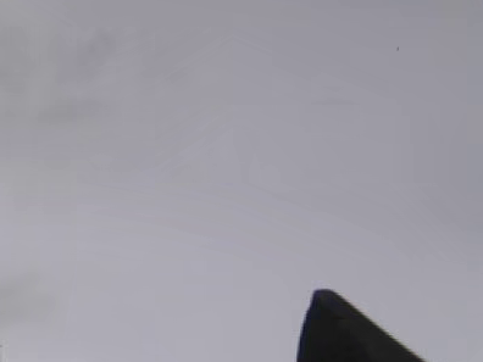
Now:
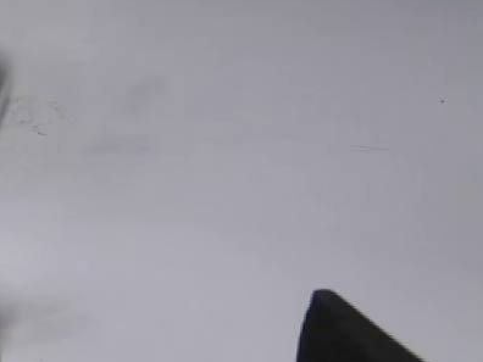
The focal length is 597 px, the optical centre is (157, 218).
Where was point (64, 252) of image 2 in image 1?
[17, 231]
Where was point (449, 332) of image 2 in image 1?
[411, 288]
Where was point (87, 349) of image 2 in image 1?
[47, 330]
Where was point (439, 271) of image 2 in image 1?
[400, 227]
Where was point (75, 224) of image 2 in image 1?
[27, 200]
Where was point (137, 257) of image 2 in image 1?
[95, 231]
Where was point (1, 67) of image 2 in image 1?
out of view
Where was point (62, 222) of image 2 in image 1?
[14, 198]
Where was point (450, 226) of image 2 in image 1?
[409, 180]
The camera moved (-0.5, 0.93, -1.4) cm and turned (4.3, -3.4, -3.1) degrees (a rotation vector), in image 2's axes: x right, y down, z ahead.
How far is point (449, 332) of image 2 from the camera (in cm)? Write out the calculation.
Match in image 1: (411, 288)
Lens distortion: small
Without the rotation = (411, 288) rotated by (-4.3, 3.4, 3.1) degrees = (452, 352)
Shift in y = 352 - 332 = 20 px
Pixels from centre = 352 - 218 = 134 px
Depth = (focal length * move down - pixels from centre * move ahead) / shift = (597 * 0.93 - 134 * (-1.4)) / 20 = (555.21 - (-187.6)) / 20 = 742.81 / 20 = 37.1 cm
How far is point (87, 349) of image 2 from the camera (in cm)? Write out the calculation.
Match in image 1: (47, 330)
Lens distortion: small
Without the rotation = (47, 330) rotated by (-4.3, 3.4, 3.1) degrees = (75, 371)
Shift in y = 371 - 349 = 22 px
Pixels from centre = 371 - 218 = 153 px
Depth = (focal length * move down - pixels from centre * move ahead) / shift = (597 * 0.93 - 153 * (-1.4)) / 22 = (555.21 - (-214.2)) / 22 = 769.41 / 22 = 35.0 cm
